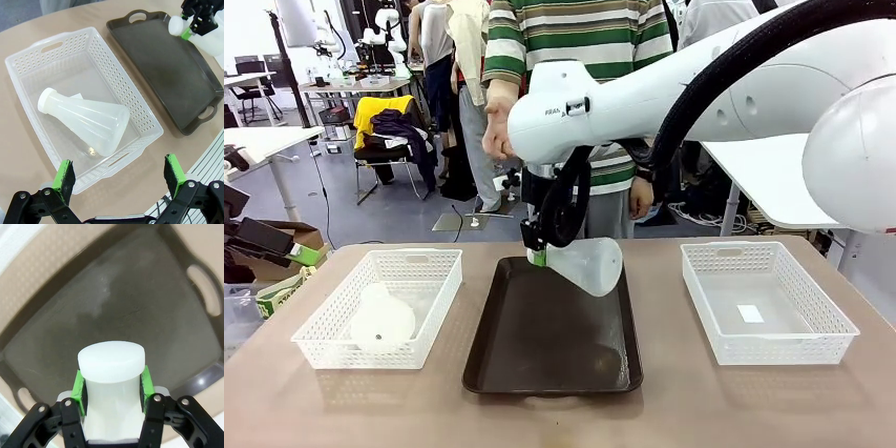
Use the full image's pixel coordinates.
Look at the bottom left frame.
direct distance the surface at (x=105, y=260)–the tray @ (x=115, y=303): 64 millimeters
the surface at (x=112, y=388)/the tray @ (x=115, y=303) farther from lens: The tray @ (x=115, y=303)
the surface at (x=57, y=385)/the surface at (x=105, y=260) farther from lens: The surface at (x=57, y=385)
